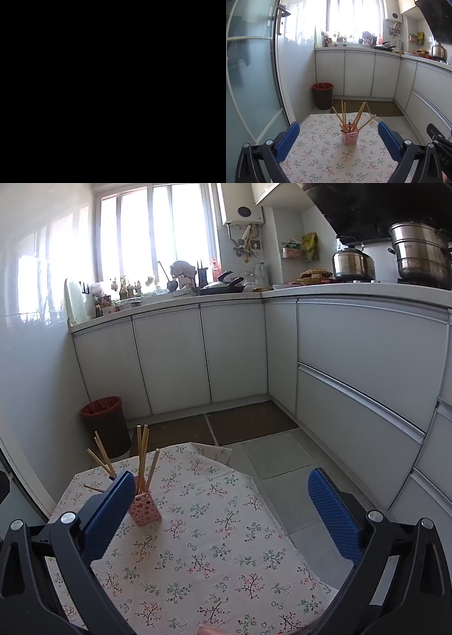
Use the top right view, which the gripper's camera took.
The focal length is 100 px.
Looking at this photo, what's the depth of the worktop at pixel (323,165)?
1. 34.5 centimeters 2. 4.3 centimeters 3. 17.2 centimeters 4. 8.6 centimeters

1

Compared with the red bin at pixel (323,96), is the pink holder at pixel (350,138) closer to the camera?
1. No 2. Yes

2

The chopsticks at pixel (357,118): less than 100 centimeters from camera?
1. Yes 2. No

1

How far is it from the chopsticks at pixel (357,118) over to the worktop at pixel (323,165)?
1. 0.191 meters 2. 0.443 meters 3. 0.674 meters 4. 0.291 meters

4

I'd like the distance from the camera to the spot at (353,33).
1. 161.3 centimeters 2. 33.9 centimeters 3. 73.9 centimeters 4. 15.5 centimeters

1

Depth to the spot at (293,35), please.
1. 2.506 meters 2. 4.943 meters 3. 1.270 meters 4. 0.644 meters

4

